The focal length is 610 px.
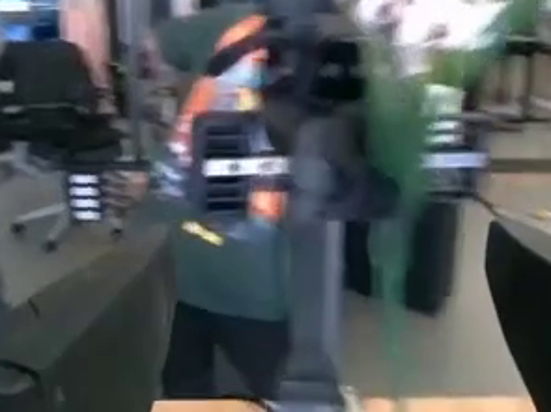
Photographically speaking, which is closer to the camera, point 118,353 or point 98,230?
point 118,353

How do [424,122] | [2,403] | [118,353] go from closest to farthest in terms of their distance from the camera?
1. [2,403]
2. [118,353]
3. [424,122]

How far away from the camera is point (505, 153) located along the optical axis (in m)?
5.17

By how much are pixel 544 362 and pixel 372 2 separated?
0.621 feet

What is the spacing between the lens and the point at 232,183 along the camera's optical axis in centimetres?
33.9

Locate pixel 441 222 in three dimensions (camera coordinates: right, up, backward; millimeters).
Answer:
(762, -72, -2824)

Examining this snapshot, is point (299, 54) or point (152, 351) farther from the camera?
point (299, 54)

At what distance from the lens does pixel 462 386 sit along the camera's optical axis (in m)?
2.41

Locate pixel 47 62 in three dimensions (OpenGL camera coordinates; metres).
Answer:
(-1.186, 0.749, -3.086)

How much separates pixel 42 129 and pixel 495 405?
211.1 centimetres

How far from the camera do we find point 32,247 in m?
3.50

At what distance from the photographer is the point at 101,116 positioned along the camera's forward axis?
7.684ft

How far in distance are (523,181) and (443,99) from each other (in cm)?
480.0

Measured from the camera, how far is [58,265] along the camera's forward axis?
3304 mm

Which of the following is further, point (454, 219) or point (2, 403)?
point (454, 219)

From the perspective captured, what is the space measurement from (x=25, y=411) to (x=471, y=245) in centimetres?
379.1

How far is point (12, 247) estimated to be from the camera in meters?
3.50

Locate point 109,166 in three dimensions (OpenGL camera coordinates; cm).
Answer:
(-61.9, 14.9, -225.1)

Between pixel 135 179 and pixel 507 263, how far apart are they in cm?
218.7

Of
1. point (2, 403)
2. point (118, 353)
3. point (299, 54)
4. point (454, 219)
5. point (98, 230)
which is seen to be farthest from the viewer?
point (98, 230)

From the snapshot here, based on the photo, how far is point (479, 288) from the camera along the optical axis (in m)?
3.15

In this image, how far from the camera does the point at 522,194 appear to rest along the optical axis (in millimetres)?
4397

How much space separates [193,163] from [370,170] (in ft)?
0.31
